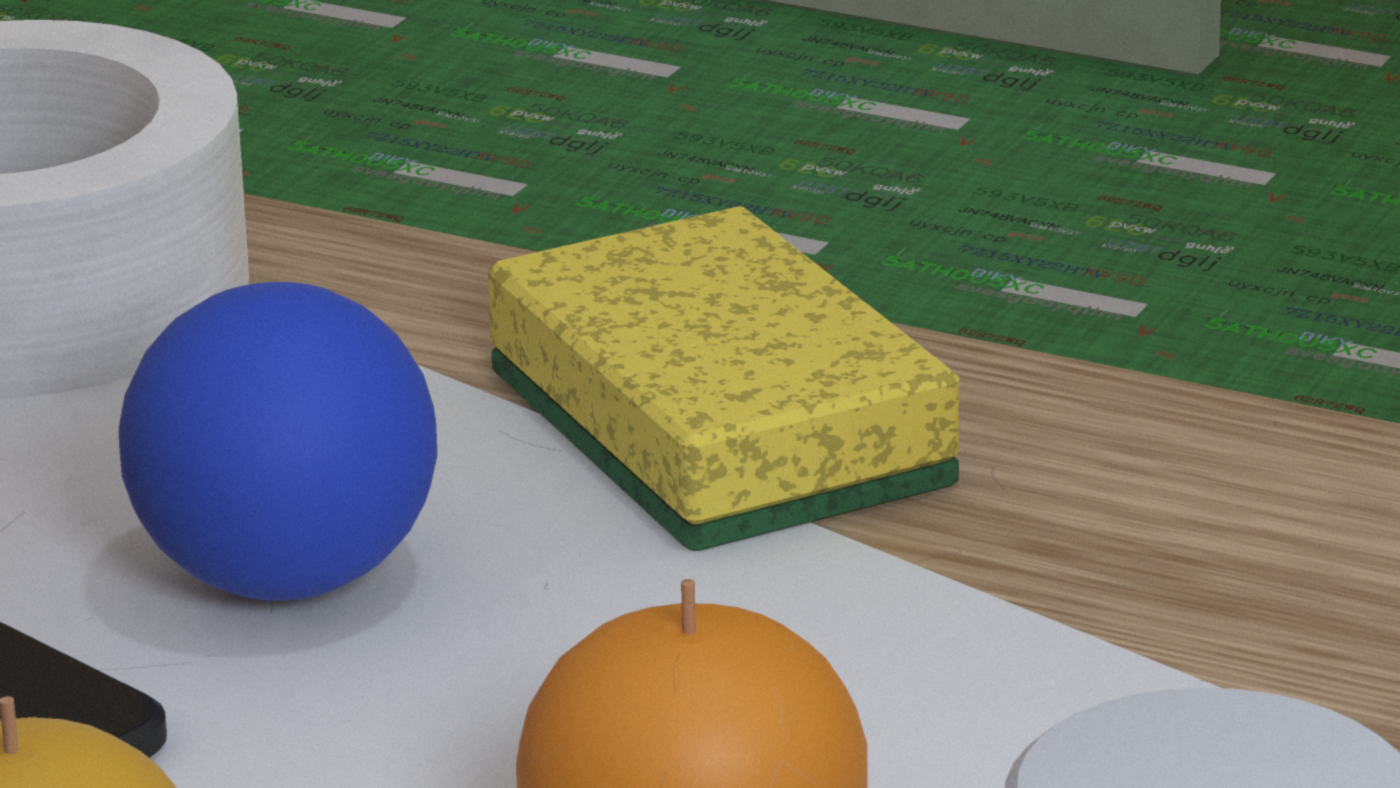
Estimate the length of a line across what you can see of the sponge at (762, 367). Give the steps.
Real span ≈ 8.5 cm
Edge pixels: (545, 417), (907, 335)
Apparent span = √((907 - 545)² + (417 - 335)²) = 371 px
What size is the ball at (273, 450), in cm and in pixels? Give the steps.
Real span ≈ 6.6 cm
Edge pixels: (209, 584), (346, 298)
Apparent span = √((346 - 209)² + (584 - 298)²) = 317 px
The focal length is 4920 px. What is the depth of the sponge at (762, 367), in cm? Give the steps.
Distance = focal length · real span / apparent span = 4920 · 8.5 / 371 = 112.7 cm
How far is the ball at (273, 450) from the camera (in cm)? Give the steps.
Distance = focal length · real span / apparent span = 4920 · 6.6 / 317 = 102.4 cm
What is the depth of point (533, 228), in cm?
269.2
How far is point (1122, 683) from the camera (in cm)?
100.1
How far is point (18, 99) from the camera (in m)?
1.196
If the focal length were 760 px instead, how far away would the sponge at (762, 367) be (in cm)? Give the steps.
Distance = focal length · real span / apparent span = 760 · 8.5 / 371 = 17.4 cm
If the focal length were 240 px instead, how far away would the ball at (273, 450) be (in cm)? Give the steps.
Distance = focal length · real span / apparent span = 240 · 6.6 / 317 = 5.0 cm
